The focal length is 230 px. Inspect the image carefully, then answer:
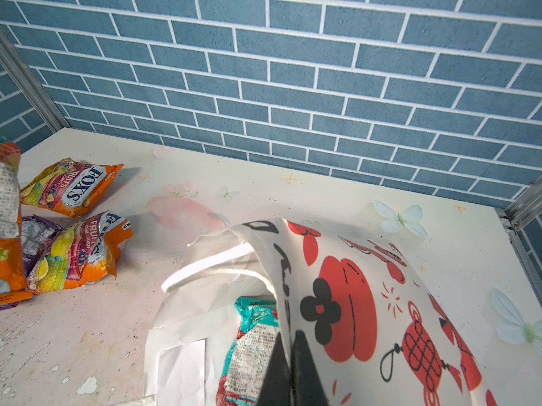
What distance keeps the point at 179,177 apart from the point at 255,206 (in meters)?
0.200

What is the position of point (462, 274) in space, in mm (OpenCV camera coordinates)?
(339, 118, 374)

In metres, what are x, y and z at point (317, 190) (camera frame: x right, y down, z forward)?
(0.109, -0.025, 0.515)

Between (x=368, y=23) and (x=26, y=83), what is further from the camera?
(x=26, y=83)

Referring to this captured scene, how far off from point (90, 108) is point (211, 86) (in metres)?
0.385

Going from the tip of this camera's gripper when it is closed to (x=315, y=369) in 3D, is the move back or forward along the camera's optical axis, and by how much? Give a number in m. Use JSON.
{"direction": "back", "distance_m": 0.021}

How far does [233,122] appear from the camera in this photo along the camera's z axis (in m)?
0.555

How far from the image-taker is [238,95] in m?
0.507

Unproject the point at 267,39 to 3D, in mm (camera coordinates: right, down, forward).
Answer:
(-4, -270, 418)

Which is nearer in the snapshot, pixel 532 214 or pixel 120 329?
pixel 120 329

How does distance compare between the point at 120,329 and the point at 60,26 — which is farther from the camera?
the point at 60,26

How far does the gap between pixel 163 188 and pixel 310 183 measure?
1.074 ft

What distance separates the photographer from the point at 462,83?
368 mm

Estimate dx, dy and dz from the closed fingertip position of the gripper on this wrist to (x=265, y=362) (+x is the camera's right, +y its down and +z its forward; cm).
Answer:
(-1.1, 8.2, 11.3)

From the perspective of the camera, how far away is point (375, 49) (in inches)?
14.83

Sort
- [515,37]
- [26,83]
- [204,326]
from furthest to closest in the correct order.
[26,83] > [515,37] > [204,326]

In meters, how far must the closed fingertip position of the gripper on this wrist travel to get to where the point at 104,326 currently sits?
0.366

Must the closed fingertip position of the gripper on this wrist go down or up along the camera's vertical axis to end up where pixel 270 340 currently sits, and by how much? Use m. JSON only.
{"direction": "down", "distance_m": 0.062}

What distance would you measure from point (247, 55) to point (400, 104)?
30.0 centimetres

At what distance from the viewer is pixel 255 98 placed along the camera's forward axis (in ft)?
1.639

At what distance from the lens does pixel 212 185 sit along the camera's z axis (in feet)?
1.742

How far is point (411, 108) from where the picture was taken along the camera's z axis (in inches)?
16.41

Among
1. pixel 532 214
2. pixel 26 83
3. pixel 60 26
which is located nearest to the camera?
pixel 532 214

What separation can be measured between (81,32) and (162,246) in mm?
459

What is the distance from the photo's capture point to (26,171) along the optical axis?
57.2 centimetres

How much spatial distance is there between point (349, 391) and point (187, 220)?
16.90 inches

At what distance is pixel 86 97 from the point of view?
2.098 feet
